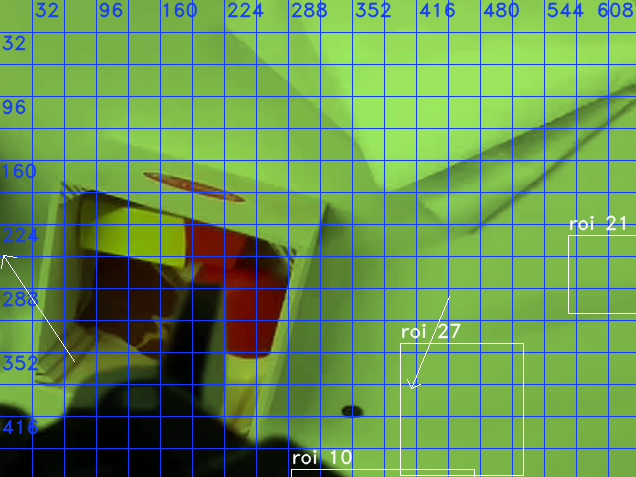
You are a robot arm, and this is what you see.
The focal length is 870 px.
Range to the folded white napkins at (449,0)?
41 cm

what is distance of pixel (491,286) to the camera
48 cm

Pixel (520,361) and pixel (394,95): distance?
18 cm

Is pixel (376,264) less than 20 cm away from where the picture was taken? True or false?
false

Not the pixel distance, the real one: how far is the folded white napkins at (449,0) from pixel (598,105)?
9 cm

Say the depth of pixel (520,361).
50 cm

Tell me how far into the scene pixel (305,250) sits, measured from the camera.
42 cm

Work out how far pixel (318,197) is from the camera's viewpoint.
48 cm

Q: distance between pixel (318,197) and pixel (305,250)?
6 cm

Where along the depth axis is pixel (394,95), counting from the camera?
42 cm

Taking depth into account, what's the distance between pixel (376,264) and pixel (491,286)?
6 cm

